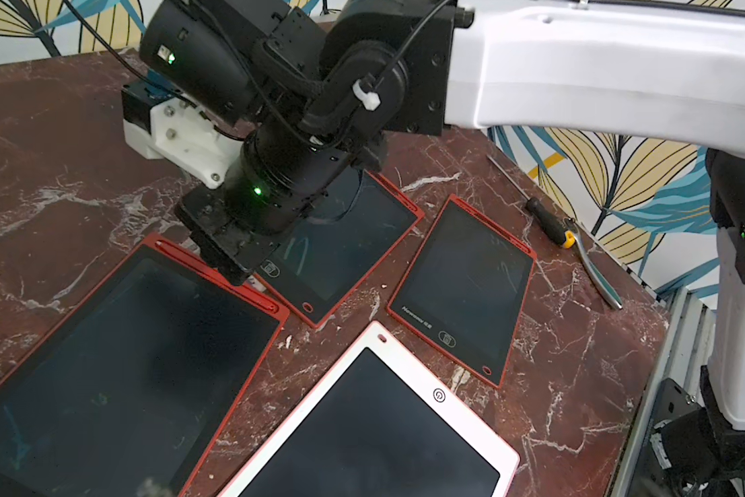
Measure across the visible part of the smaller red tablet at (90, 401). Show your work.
True size ~ 14.3 cm
Opposite edges: (36, 346), (178, 490)
Size in the image = sqrt((178 - 36)**2 + (490 - 346)**2) = 202 px
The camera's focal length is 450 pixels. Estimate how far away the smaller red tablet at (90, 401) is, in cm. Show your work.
Depth = focal length * true size / size in the image = 450 * 14.3 / 202 = 31.9 cm
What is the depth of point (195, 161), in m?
0.322
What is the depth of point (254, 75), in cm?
24.9
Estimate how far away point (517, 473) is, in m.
0.432
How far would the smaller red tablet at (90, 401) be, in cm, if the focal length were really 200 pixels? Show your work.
Depth = focal length * true size / size in the image = 200 * 14.3 / 202 = 14.2 cm
